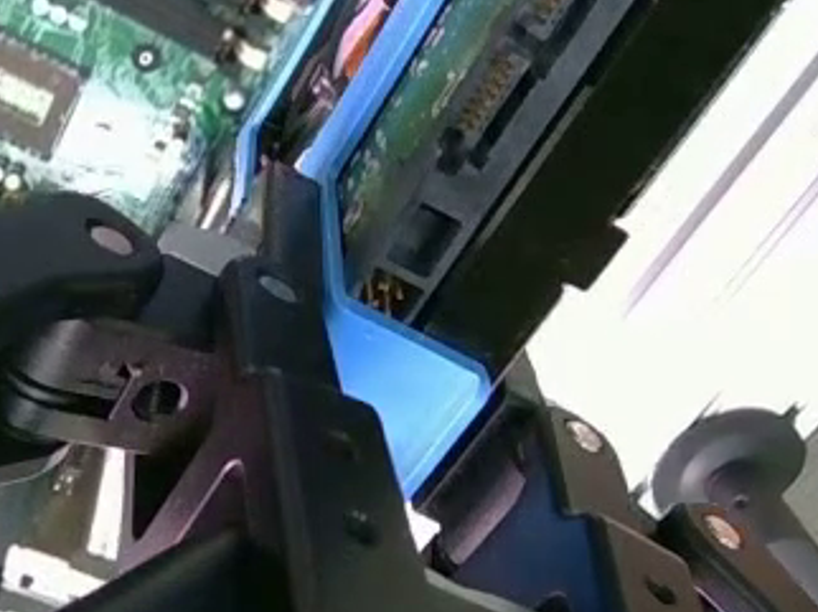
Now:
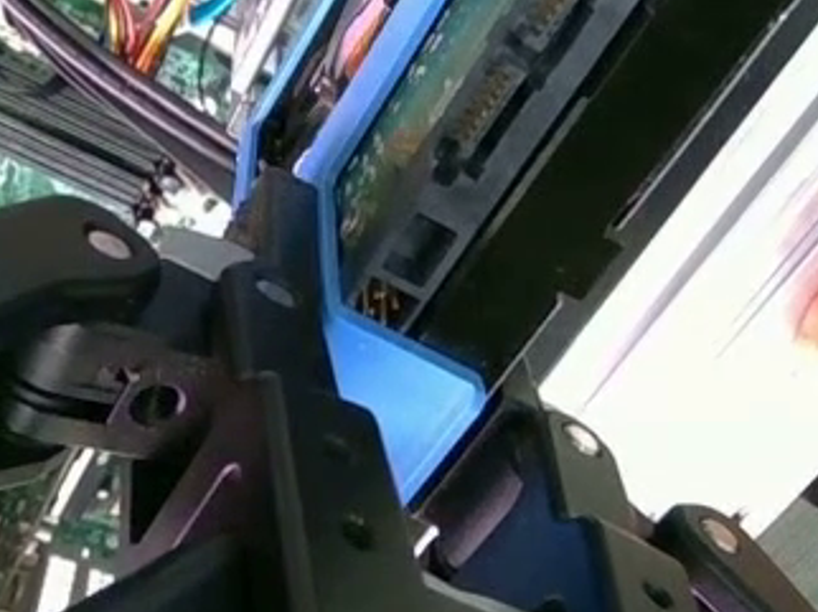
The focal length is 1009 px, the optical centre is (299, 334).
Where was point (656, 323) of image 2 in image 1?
[723, 197]
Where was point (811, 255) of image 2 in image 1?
out of view
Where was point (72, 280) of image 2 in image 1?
on the gripper
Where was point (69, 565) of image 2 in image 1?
hidden
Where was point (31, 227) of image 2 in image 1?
on the gripper
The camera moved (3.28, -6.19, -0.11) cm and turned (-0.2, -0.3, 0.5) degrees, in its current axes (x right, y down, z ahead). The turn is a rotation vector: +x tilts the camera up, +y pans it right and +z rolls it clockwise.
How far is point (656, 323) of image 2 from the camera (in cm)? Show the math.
Match in image 1: (723, 197)
Lens distortion: small
Corrected for the turn = (723, 197) rotated by (0.2, 0.3, -0.5) degrees = (728, 189)
Parallax in y = 189 - 323 = -134 px
Pixels from centre = 189 - 334 = -145 px
Depth = (focal length * move down - pixels from centre * move ahead) / parallax = (1009 * (-6.19) - (-145) * (-0.11)) / (-134) = (-6245.71 - 15.95) / (-134) = -6261.66 / (-134) = 46.7 cm
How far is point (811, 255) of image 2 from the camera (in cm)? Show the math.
Match in image 1: out of view, so can't triangulate
Depth ≈ 44.6 cm
